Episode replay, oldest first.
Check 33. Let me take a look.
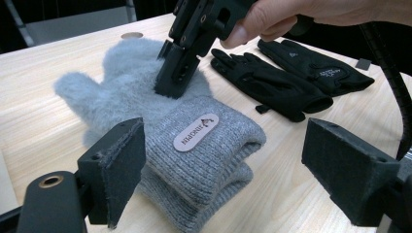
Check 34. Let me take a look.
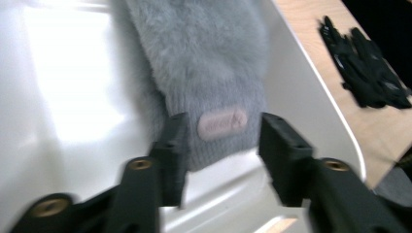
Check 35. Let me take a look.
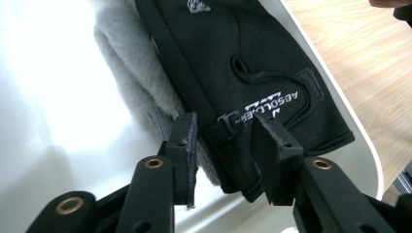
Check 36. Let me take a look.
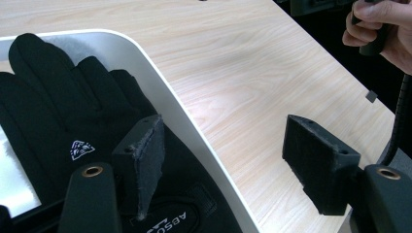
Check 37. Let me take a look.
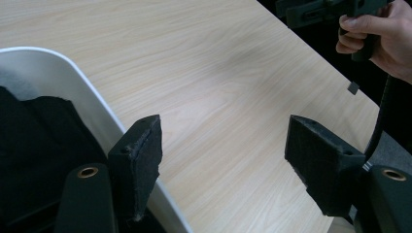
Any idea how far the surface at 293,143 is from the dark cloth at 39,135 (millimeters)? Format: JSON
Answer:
{"result_mm": 155}
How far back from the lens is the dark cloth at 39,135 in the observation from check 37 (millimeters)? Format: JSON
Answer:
{"result_mm": 138}
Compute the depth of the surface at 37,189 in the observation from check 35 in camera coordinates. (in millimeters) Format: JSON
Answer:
{"result_mm": 151}
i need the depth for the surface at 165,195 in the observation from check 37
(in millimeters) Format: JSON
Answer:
{"result_mm": 151}
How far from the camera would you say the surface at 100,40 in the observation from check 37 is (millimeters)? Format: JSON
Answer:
{"result_mm": 329}
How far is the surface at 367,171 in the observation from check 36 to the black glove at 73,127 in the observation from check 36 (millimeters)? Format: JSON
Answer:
{"result_mm": 167}
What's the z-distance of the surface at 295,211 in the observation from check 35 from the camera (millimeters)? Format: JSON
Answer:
{"result_mm": 72}
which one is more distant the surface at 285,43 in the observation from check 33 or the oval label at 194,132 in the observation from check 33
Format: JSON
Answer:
{"result": "surface at 285,43 in the observation from check 33"}
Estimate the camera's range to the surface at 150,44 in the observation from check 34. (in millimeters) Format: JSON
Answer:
{"result_mm": 151}
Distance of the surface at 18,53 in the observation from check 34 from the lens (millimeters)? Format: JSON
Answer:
{"result_mm": 170}
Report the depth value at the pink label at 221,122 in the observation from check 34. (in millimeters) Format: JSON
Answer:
{"result_mm": 146}
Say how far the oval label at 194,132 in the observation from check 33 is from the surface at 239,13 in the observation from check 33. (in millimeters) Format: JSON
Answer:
{"result_mm": 80}
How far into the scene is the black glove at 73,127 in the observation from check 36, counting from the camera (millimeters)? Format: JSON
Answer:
{"result_mm": 148}
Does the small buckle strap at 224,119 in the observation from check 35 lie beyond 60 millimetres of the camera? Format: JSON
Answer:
{"result": true}
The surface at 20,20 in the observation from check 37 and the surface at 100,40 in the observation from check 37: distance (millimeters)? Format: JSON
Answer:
{"result_mm": 108}
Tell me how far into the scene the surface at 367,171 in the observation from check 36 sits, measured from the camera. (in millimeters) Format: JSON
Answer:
{"result_mm": 63}
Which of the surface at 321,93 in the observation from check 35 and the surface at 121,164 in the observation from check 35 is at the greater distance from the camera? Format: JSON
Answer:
{"result": "surface at 121,164 in the observation from check 35"}
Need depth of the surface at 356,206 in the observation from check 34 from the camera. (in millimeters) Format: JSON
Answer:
{"result_mm": 51}
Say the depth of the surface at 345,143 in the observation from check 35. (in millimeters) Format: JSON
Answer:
{"result_mm": 136}
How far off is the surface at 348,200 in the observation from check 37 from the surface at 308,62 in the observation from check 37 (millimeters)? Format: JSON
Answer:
{"result_mm": 489}
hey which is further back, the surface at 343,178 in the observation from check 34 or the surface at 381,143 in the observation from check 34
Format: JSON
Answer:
{"result": "surface at 381,143 in the observation from check 34"}
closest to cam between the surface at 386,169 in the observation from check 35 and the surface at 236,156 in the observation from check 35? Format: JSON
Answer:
{"result": "surface at 236,156 in the observation from check 35"}
